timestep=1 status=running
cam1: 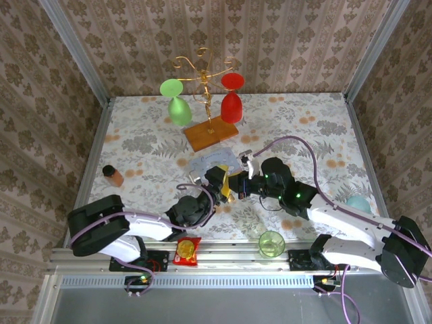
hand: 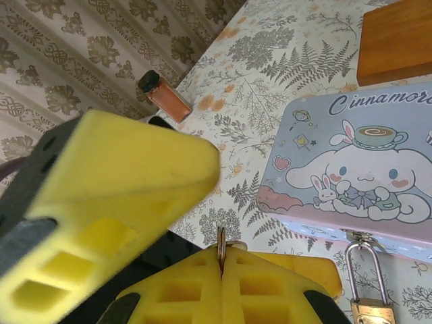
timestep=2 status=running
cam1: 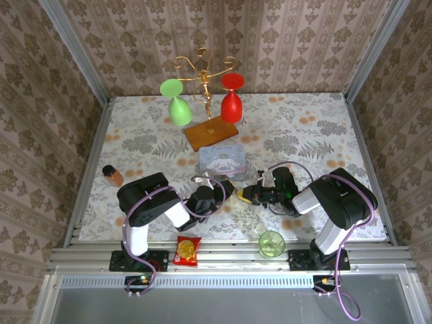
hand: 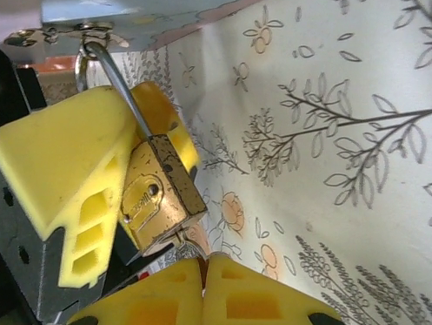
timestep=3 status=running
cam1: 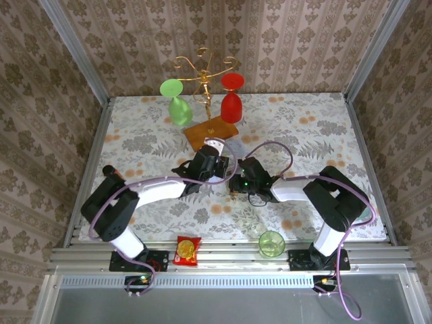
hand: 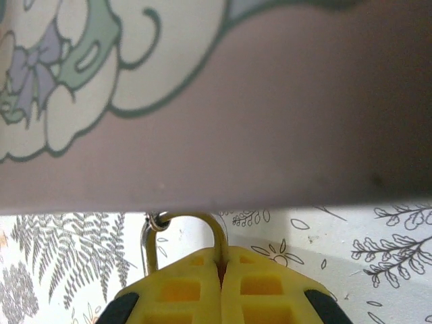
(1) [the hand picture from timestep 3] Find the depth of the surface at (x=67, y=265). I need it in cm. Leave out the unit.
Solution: 17
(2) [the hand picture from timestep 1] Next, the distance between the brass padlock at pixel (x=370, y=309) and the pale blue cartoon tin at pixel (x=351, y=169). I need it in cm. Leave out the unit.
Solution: 11
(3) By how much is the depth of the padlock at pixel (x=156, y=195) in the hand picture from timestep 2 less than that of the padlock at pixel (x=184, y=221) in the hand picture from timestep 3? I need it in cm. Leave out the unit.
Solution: 3
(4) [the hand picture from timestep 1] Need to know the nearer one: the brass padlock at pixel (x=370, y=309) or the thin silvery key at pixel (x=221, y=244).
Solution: thin silvery key
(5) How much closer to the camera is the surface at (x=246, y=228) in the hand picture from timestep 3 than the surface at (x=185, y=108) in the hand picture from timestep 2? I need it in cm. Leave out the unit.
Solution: 6
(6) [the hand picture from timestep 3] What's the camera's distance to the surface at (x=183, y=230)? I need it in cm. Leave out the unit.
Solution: 12
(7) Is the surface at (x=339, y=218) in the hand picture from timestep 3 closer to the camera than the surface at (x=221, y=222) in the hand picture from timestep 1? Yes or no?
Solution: Yes
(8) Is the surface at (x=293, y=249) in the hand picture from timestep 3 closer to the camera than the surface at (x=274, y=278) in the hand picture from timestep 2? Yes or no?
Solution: Yes
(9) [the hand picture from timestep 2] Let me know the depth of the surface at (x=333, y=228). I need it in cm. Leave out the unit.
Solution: 9
